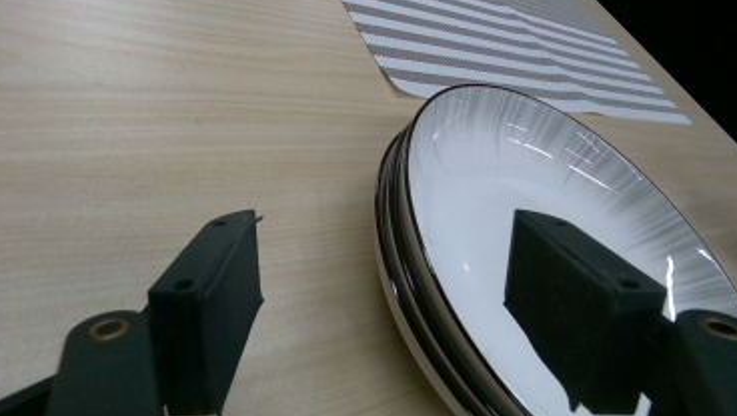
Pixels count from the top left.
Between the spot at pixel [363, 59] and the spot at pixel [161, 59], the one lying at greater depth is the spot at pixel [363, 59].
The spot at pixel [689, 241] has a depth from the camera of twenty-two centimetres.
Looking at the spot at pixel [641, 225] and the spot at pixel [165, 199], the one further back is the spot at pixel [641, 225].
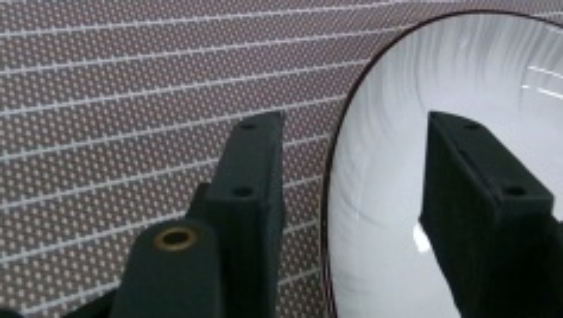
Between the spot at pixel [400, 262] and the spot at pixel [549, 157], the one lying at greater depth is the spot at pixel [549, 157].
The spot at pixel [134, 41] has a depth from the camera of seventeen centimetres.
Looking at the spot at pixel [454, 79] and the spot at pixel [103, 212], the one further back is the spot at pixel [454, 79].
